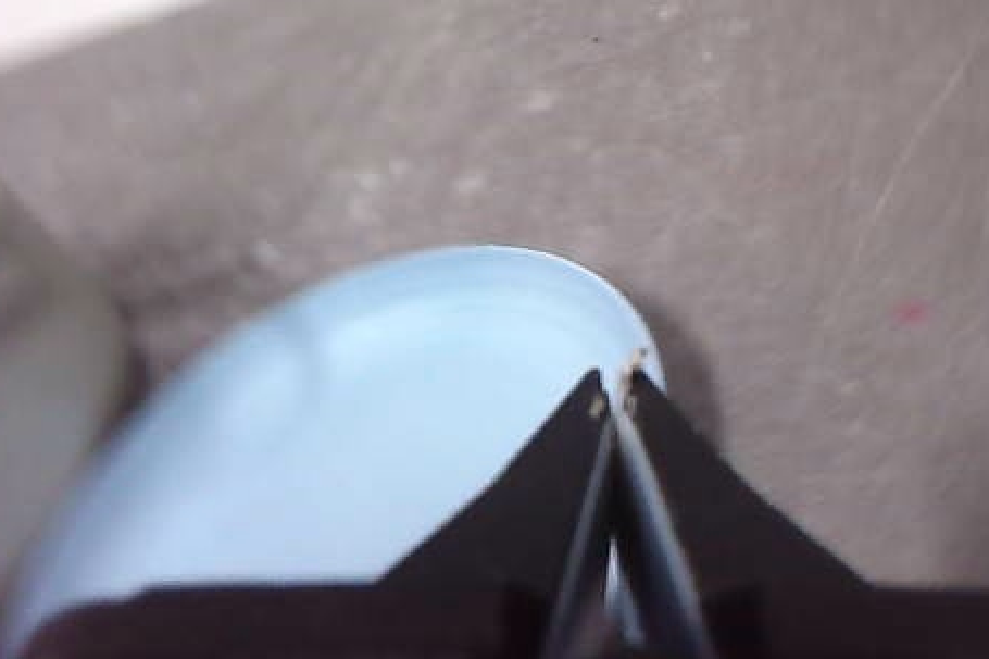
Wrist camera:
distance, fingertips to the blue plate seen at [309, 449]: 0.229m
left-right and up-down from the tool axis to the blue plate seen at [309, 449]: left 0.102m and down 0.123m
